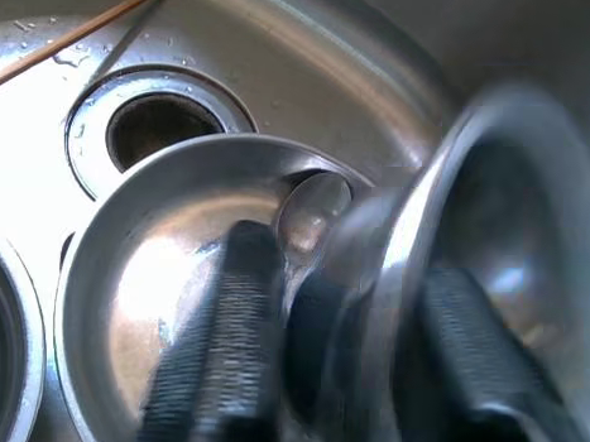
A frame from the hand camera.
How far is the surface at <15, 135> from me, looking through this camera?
Its depth is about 26.0 cm.
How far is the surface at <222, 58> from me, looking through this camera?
Its depth is about 31.2 cm.
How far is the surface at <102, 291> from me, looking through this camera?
Its depth is about 22.6 cm.
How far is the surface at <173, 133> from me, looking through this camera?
Its depth is about 29.6 cm.
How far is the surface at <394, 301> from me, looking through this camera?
Its depth is about 7.3 cm.
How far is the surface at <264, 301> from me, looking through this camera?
Its depth is about 6.8 cm.
